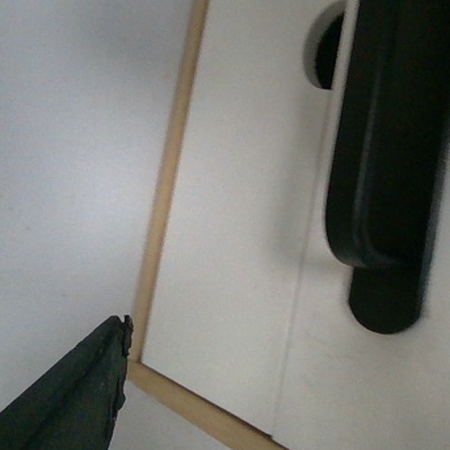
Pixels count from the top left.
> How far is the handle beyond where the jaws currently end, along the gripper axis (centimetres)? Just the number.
8.1
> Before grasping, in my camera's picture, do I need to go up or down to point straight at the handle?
up
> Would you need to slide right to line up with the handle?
yes
